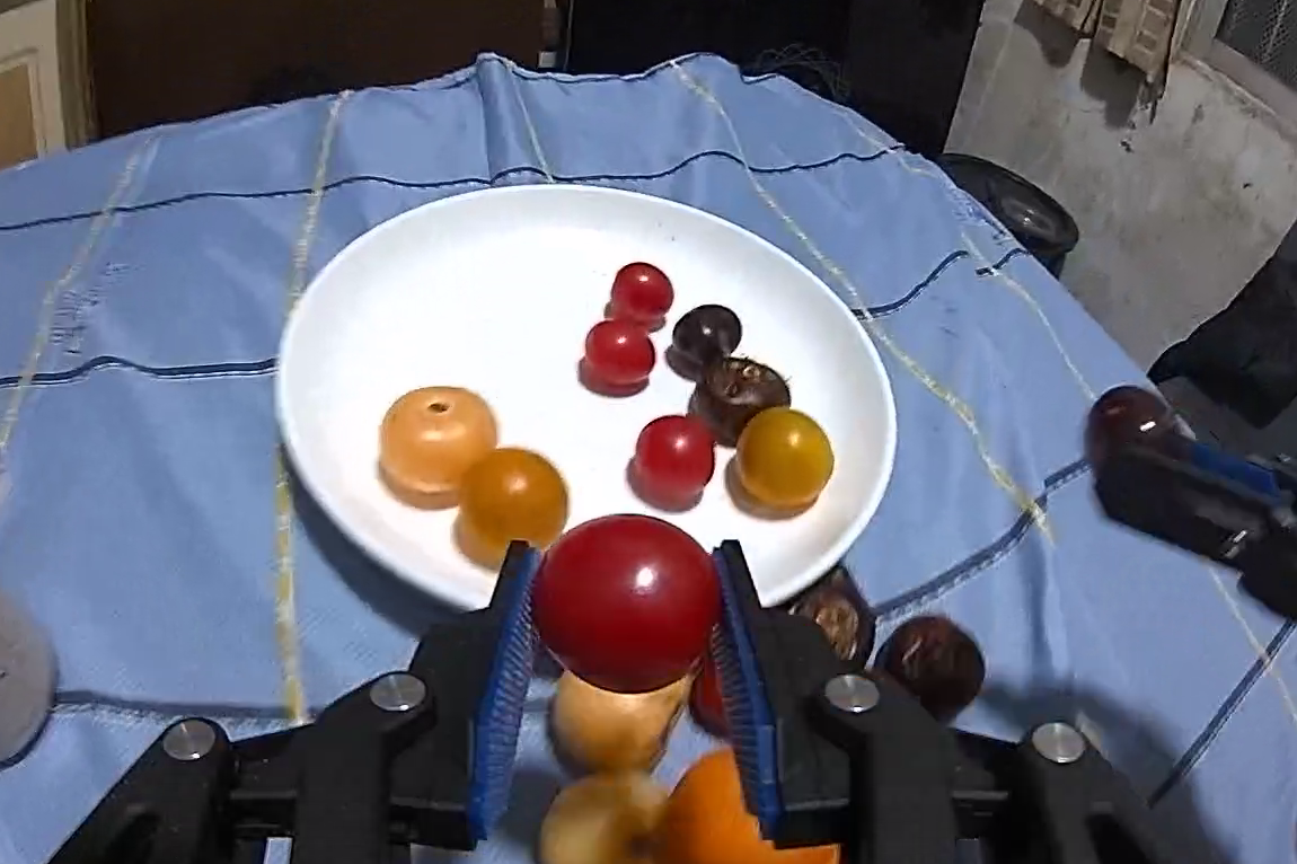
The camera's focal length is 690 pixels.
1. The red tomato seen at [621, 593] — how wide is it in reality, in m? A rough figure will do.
0.03 m
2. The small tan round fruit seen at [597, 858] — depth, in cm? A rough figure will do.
15 cm
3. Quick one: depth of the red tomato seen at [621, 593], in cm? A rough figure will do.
10 cm
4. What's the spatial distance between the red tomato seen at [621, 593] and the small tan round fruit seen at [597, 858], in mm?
105 mm
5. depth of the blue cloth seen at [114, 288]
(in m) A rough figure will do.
0.31 m
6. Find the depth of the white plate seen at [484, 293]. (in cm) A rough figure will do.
34 cm
